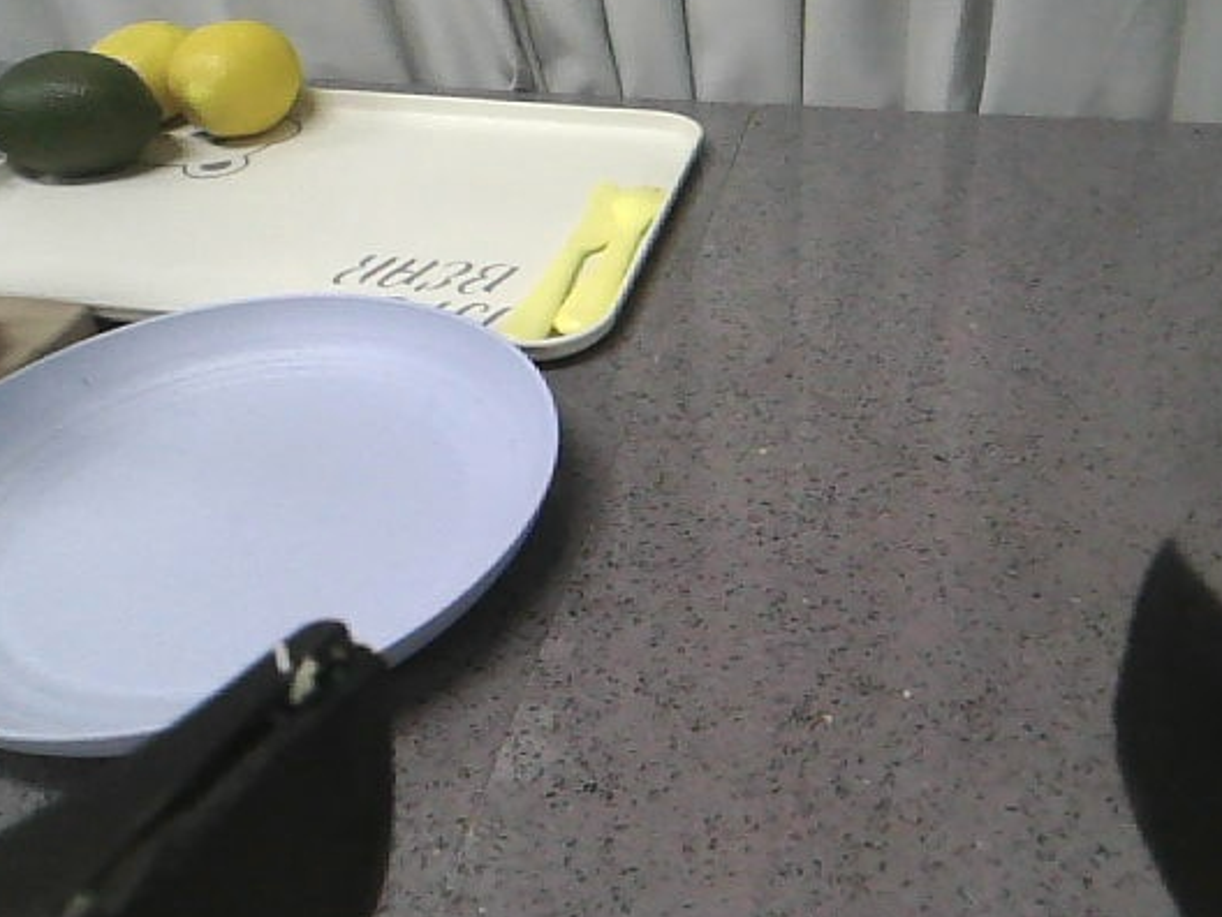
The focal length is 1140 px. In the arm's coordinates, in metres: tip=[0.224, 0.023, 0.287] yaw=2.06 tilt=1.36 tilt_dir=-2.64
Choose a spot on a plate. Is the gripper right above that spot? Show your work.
Plate: pixel (227, 475)
Spot straight below the gripper: below the picture
Offset right in the picture ≈ -0.195 m
Offset up in the picture ≈ 0.255 m
Picture right, in the arm's axes = (cos(yaw), sin(yaw)) = (cos(2.06), sin(2.06)) = (-0.470, 0.883)
Picture up, in the arm's axes = (-sin(yaw), cos(yaw)) = (-0.883, -0.470)
Move = offset right · picture right + offset up · picture up = -0.195 · (-0.470, 0.883) + 0.255 · (-0.883, -0.470) = (-0.134, -0.292) m
New position = tip + move = (0.224, 0.023) + (-0.134, -0.292) = (0.090, -0.269) m
Distance to move = √((-0.134)² + (-0.292)²) = 0.321 m
Lined up (within 0.02 m)? 0.321 ≥ 0.02, so no
